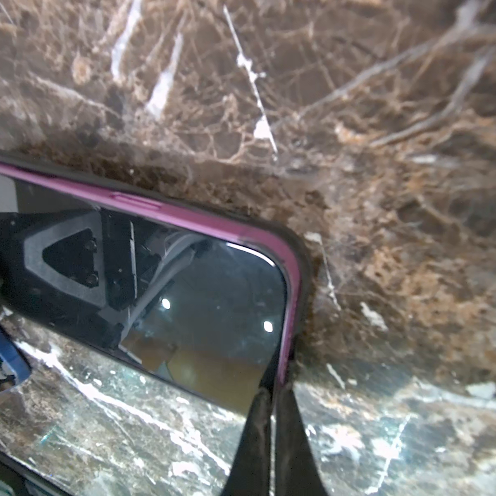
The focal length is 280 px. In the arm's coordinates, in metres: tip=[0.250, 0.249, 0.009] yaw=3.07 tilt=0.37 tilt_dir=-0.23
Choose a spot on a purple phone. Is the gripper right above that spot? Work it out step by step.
Purple phone: at (172, 283)
Spot straight below the gripper: (282, 374)
Gap right in the image ≈ -0.034 m
Gap up in the image ≈ 0.038 m
Image right, in the arm's axes = (cos(yaw), sin(yaw)) = (cos(3.07), sin(3.07)) = (-0.997, 0.072)
Image up, in the arm's axes = (-sin(yaw), cos(yaw)) = (-0.072, -0.997)
Move = gap right × image right + gap up × image up = -0.034 × (-0.997, 0.072) + 0.038 × (-0.072, -0.997) = (0.031, -0.040) m
Target = tip + move = (0.250, 0.249) + (0.031, -0.040) = (0.281, 0.209) m
Distance to move = √(0.031² + (-0.040)²) = 0.051 m
Lined up (within 0.02 m)? 0.051 ≥ 0.02, so no
